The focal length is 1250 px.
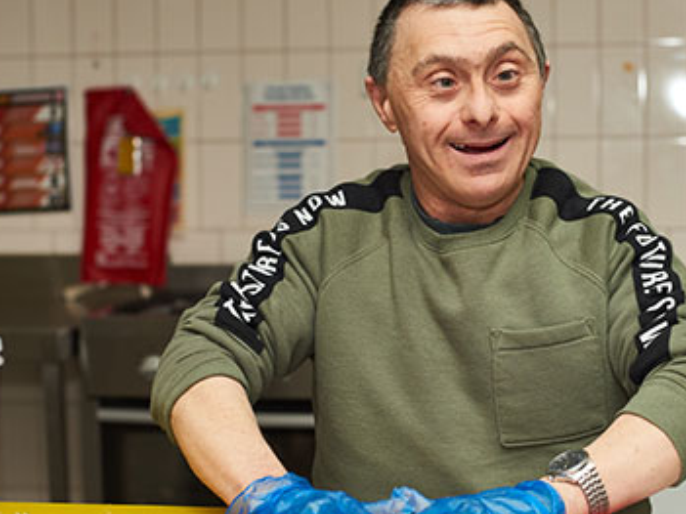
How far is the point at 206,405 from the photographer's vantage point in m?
1.43

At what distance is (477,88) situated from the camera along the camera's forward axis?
157cm

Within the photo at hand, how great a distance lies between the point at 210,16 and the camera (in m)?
3.19

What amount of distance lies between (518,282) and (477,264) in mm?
58

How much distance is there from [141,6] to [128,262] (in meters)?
0.65

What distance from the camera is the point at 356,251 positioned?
1.66 metres

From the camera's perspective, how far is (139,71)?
127 inches

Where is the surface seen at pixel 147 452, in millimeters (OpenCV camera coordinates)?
(-433, 435, 2800)

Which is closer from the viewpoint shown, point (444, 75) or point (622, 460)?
point (622, 460)

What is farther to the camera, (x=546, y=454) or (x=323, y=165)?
(x=323, y=165)

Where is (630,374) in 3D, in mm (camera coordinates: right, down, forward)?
(341, 139, 1462)

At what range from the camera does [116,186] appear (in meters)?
3.21

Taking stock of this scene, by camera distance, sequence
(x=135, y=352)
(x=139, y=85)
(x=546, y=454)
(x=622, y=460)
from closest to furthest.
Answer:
1. (x=622, y=460)
2. (x=546, y=454)
3. (x=135, y=352)
4. (x=139, y=85)

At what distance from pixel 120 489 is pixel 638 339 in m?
1.68

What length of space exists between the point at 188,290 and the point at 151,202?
241 mm

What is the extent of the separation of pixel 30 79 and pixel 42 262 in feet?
1.56

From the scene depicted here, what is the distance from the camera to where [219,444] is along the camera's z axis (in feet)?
4.56

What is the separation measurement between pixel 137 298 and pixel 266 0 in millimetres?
816

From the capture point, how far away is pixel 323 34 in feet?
10.3

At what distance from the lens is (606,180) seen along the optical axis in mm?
2994

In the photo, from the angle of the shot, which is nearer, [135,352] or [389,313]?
[389,313]

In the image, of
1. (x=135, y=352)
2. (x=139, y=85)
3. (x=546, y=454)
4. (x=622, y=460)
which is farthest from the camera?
(x=139, y=85)

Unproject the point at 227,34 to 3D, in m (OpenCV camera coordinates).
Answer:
(-0.29, -0.56, 3.18)
